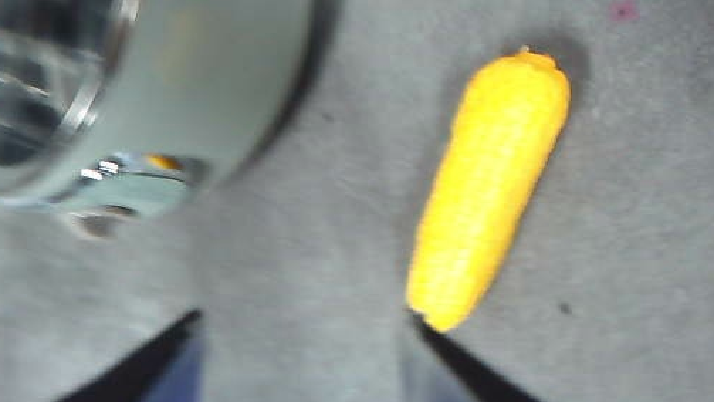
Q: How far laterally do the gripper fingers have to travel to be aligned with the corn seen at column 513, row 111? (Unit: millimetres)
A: 86 millimeters right.
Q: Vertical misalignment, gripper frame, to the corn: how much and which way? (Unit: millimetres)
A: 8 millimeters up.
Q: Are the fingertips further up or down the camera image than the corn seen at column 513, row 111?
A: Down.
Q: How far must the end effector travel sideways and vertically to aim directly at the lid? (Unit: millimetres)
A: 170 millimeters left and 23 millimeters up.
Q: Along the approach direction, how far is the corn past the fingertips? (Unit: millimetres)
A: 166 millimeters.
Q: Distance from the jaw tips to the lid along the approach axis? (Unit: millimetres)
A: 305 millimeters.
